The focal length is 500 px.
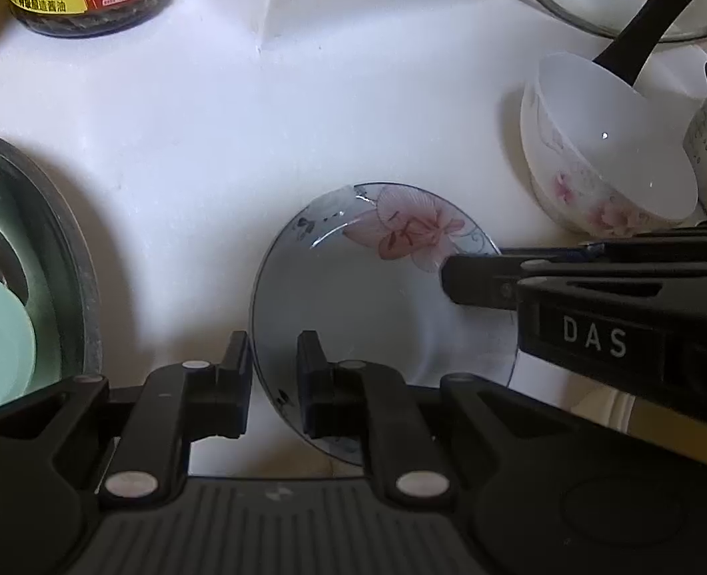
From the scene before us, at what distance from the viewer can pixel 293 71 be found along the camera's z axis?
0.27 metres

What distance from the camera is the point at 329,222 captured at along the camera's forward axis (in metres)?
0.18

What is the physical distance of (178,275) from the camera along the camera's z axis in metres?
0.20

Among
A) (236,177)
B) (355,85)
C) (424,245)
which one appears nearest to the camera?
(424,245)

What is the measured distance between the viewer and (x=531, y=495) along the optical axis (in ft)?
0.20

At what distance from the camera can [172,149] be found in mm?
223

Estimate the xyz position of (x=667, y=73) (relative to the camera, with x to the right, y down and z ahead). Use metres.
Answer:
(0.393, -0.235, 0.473)

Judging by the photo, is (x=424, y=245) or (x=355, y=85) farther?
(x=355, y=85)

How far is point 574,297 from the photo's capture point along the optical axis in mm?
111

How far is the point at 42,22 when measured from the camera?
0.22 metres

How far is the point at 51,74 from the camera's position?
0.730 ft

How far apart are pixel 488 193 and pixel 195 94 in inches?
6.77

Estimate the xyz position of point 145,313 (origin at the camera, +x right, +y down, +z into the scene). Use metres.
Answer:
(-0.081, 0.011, 0.183)

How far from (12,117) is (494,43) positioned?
35.5 cm

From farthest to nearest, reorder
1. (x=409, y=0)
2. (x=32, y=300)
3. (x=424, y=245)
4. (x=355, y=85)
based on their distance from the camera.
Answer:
(x=409, y=0), (x=355, y=85), (x=424, y=245), (x=32, y=300)

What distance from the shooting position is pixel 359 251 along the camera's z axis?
0.625 feet

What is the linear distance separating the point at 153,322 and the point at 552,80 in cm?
25.2

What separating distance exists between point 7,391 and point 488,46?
0.39 m

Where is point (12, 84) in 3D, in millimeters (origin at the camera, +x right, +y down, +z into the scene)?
(-188, -110, 212)

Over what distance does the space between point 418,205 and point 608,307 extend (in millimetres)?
102

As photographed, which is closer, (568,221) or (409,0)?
(568,221)

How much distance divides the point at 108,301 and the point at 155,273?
0.02m

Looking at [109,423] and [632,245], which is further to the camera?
[632,245]
